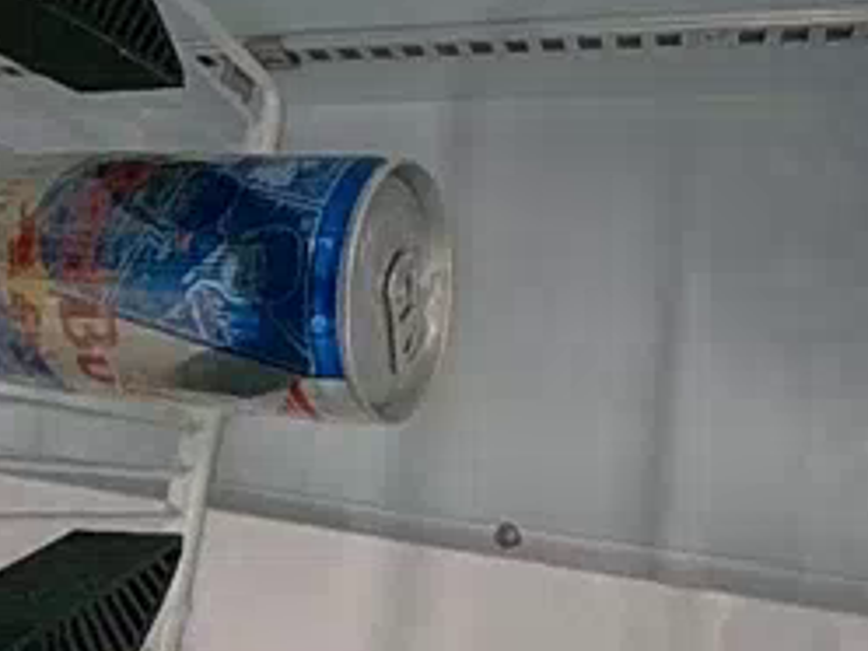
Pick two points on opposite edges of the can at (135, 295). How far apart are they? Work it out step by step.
Physical size ≈ 4.7 cm
Opposite edges: (130, 397), (144, 156)
Apparent size = √((144 - 130)² + (397 - 156)²) = 241 px
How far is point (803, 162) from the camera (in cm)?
29.1
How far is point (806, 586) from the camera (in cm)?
26.0
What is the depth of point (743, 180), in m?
0.296
